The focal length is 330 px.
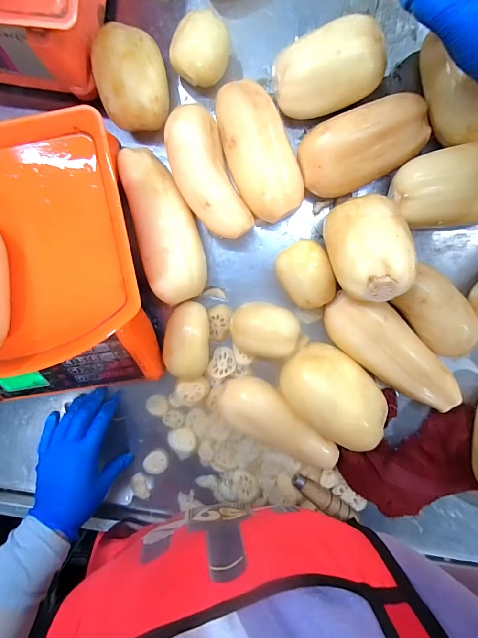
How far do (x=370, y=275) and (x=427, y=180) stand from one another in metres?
0.127

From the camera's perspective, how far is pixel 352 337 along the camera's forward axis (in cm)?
37.0

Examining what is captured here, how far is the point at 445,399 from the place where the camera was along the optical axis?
387 mm

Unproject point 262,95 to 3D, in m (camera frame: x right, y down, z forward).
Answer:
(0.025, -0.236, 0.351)

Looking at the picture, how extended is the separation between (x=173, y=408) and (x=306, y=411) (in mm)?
184

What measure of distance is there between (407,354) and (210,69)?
37.9 cm

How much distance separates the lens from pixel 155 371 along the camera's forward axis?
40.5 cm

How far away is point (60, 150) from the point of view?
1.003 feet

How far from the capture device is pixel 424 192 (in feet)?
1.144

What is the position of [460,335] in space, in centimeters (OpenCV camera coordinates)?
(23.7, 1.8, 35.5)

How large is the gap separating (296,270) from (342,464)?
9.88 inches

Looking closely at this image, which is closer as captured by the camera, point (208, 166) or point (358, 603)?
point (358, 603)

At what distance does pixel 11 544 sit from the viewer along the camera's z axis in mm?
347

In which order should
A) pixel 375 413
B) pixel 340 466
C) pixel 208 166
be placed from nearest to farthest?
1. pixel 208 166
2. pixel 375 413
3. pixel 340 466

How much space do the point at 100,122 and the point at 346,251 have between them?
0.254 m

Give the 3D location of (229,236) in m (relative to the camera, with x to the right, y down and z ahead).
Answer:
(-0.011, -0.090, 0.361)

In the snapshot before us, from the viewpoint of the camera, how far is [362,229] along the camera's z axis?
1.071ft

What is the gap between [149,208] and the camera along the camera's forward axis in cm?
35.9

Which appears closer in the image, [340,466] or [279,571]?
[279,571]

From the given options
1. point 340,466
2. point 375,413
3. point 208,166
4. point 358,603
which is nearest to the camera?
point 358,603

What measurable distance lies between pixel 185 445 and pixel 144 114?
0.401 meters

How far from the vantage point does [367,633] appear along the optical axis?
0.567 ft
